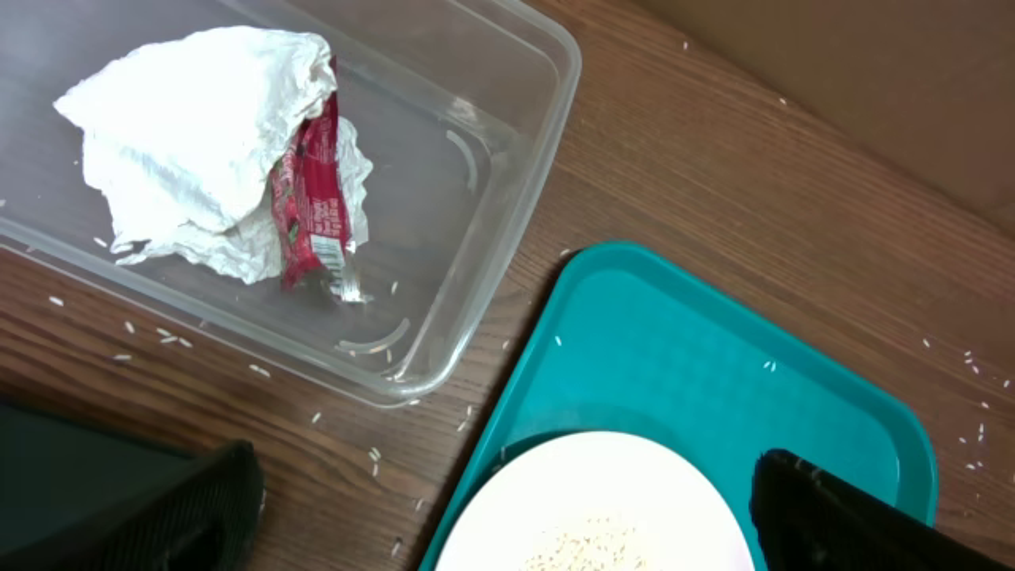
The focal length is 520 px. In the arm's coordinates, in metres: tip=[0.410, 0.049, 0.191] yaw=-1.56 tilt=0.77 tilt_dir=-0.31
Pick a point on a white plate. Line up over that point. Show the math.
White plate: pixel (605, 476)
Going straight down, the gripper lands at: (400, 440)
Gap right in the image ≈ 0.113 m
Gap up in the image ≈ -0.019 m
Image right, in the arm's axes = (cos(yaw), sin(yaw)) = (cos(-1.56), sin(-1.56)) = (0.011, -1.000)
Image up, in the arm's axes = (-sin(yaw), cos(yaw)) = (1.000, 0.011)
Move = gap right · image right + gap up · image up = 0.113 · (0.011, -1.000) + (-0.019) · (1.000, 0.011) = (-0.018, -0.113) m
Target = tip + move = (0.410, 0.049) + (-0.018, -0.113) = (0.392, -0.064) m
Distance to move = √((-0.018)² + (-0.113)²) = 0.114 m
Lined up before the move (within 0.02 m)? 0.114 ≥ 0.02, so no
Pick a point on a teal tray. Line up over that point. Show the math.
Teal tray: pixel (654, 371)
Going straight down, the gripper lands at: (400, 440)
Gap right in the image ≈ 0.155 m
Gap up in the image ≈ 0.041 m
Image right, in the arm's axes = (cos(yaw), sin(yaw)) = (cos(-1.56), sin(-1.56)) = (0.011, -1.000)
Image up, in the arm's axes = (-sin(yaw), cos(yaw)) = (1.000, 0.011)
Move = gap right · image right + gap up · image up = 0.155 · (0.011, -1.000) + 0.041 · (1.000, 0.011) = (0.043, -0.155) m
Target = tip + move = (0.410, 0.049) + (0.043, -0.155) = (0.453, -0.106) m
Distance to move = √(0.043² + (-0.155)²) = 0.161 m
Lined up before the move (within 0.02 m)? 0.161 ≥ 0.02, so no
